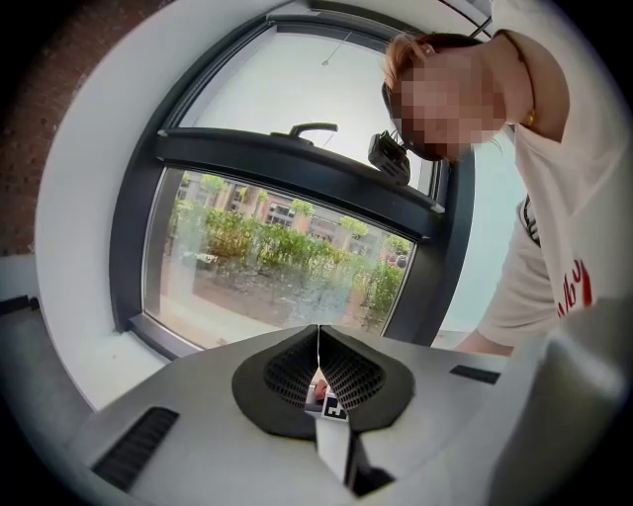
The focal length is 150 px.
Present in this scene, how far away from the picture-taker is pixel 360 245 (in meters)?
0.412

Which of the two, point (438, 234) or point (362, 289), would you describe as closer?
point (438, 234)

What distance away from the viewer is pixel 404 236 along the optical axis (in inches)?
15.75

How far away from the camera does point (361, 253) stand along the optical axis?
414mm

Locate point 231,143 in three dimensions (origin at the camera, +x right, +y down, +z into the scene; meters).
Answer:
(-0.205, -0.247, 0.288)

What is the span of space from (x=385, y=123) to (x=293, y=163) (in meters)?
0.349

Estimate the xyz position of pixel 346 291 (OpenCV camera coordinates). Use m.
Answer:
(0.084, 0.127, 0.420)

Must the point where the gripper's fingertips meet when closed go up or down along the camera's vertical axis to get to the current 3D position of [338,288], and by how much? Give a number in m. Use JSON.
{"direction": "down", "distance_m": 0.064}

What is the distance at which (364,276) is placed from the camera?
418 mm

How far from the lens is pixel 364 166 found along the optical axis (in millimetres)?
299

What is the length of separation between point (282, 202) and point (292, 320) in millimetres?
346

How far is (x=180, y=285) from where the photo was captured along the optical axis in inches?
15.84

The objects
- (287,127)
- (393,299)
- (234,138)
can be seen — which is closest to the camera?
(234,138)

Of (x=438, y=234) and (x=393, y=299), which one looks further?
(x=393, y=299)

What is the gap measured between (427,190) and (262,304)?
574 millimetres

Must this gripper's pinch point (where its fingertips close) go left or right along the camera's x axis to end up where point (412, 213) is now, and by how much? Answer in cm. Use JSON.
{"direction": "right", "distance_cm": 22.0}

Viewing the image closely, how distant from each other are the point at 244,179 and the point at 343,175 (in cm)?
25.5

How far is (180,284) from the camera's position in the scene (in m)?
0.402

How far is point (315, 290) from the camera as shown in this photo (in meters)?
0.416

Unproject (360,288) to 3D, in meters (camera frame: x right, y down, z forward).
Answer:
(0.125, 0.120, 0.420)

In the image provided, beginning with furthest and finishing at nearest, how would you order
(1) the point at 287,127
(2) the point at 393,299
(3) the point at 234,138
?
(2) the point at 393,299, (1) the point at 287,127, (3) the point at 234,138

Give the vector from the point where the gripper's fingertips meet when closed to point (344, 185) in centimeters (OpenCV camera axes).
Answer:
(5.1, -18.8, 20.0)

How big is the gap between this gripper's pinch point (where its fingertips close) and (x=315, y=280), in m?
0.308

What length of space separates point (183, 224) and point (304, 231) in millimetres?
400

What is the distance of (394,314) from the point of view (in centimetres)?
39.2

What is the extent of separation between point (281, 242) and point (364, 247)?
232mm
